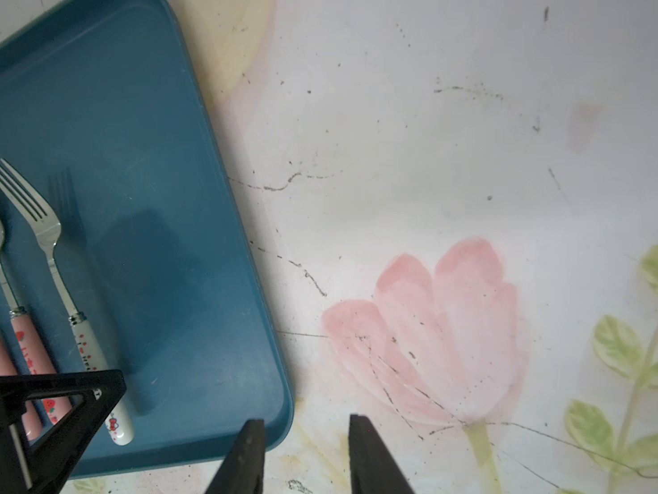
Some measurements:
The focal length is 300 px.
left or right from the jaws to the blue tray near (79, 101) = left
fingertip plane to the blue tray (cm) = 14.6
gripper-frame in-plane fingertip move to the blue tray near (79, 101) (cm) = left 14.1 / up 8.9
